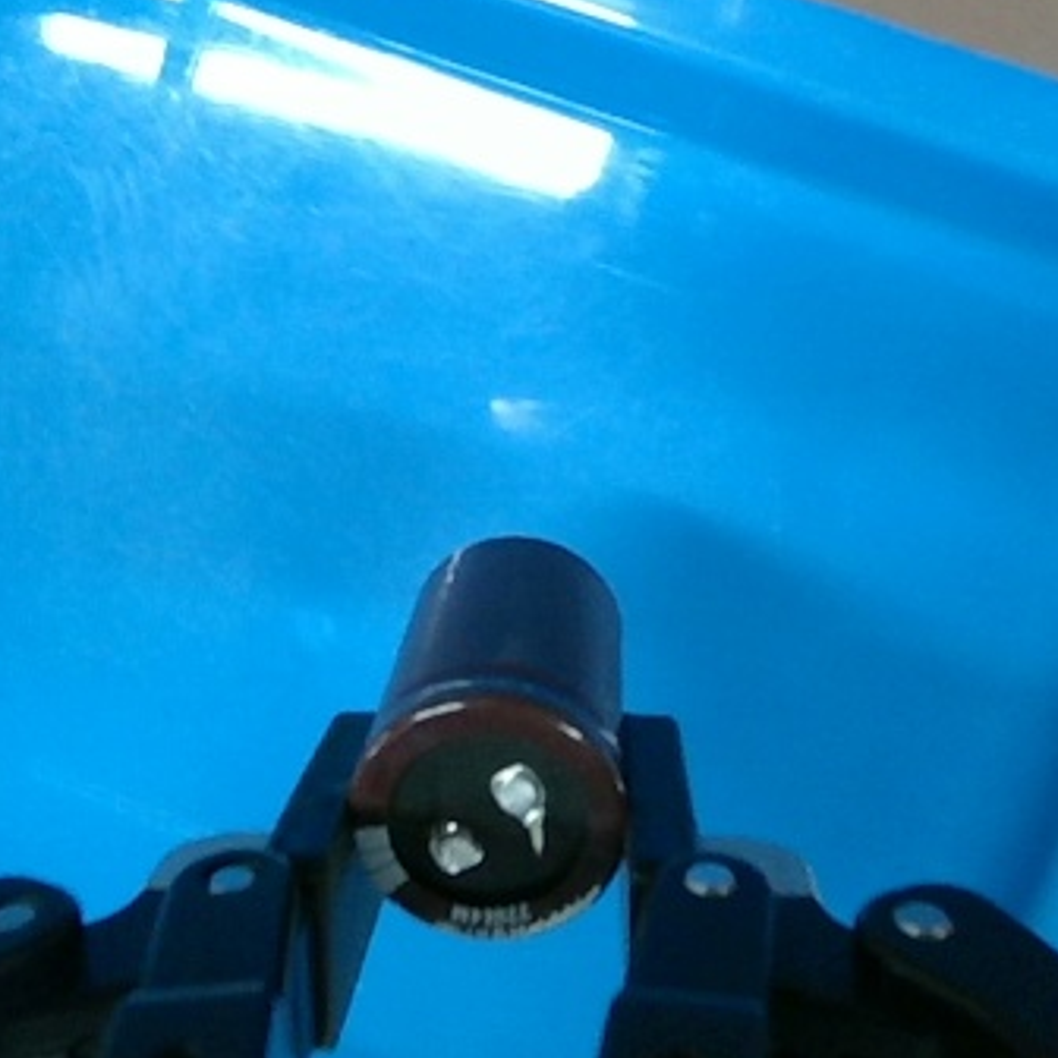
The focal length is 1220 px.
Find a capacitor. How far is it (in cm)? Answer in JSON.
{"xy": [486, 795], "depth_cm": 13.0}
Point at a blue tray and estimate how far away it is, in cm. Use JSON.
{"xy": [130, 221], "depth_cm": 22.3}
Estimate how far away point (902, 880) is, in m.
0.22
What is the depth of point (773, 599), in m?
0.22
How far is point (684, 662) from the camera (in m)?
0.22
